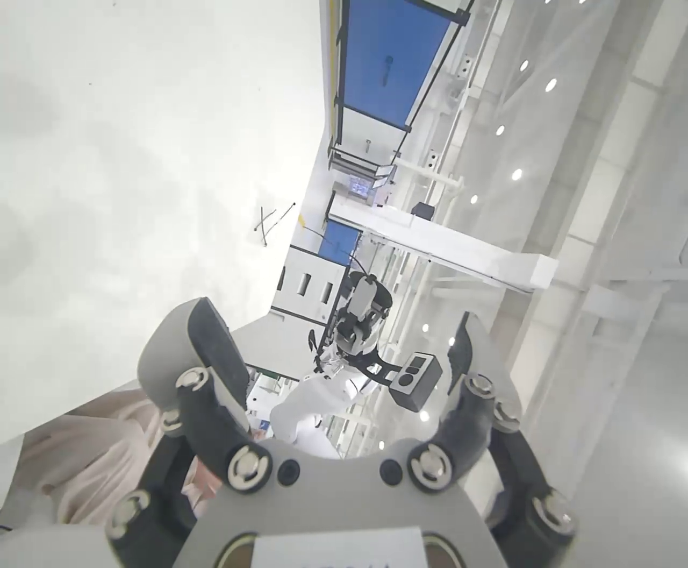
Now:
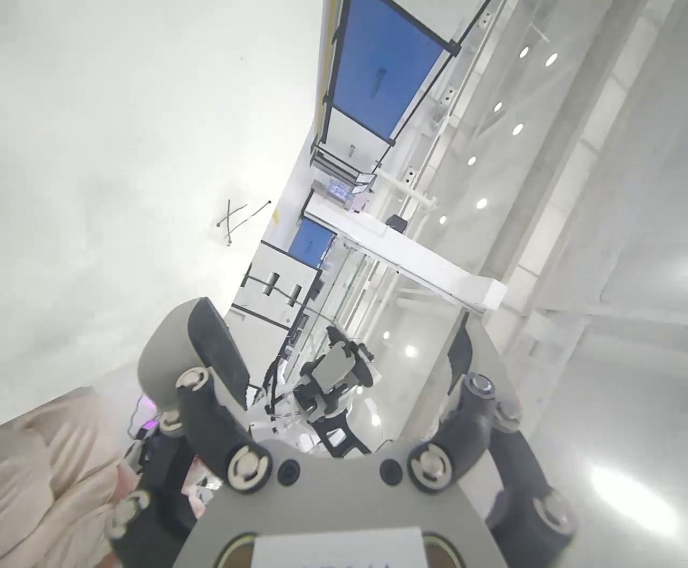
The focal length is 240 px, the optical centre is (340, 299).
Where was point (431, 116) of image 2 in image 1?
[449, 93]
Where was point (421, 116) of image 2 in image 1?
[437, 95]
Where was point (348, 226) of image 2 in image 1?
[373, 222]
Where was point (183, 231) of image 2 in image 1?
[226, 238]
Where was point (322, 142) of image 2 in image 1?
[338, 143]
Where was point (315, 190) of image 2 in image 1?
[336, 191]
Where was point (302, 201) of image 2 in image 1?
[325, 205]
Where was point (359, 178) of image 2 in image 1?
[378, 172]
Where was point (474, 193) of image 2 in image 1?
[507, 165]
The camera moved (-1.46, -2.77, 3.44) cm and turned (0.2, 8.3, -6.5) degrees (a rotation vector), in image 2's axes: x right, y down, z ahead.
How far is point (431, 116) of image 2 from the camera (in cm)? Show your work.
In image 1: (449, 93)
Lens distortion: small
Corrected for the turn = (449, 93) rotated by (-0.2, -8.3, 6.5) degrees = (430, 117)
Shift in x = 430 - 431 = -1 px, too small to triangulate
Depth: about 532.3 cm
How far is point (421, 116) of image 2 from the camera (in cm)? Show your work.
In image 1: (437, 95)
Lens distortion: small
Corrected for the turn = (437, 95) rotated by (-0.2, -8.3, 6.5) degrees = (419, 117)
Shift in x = 419 - 421 = -2 px, too small to triangulate
Depth: about 531.0 cm
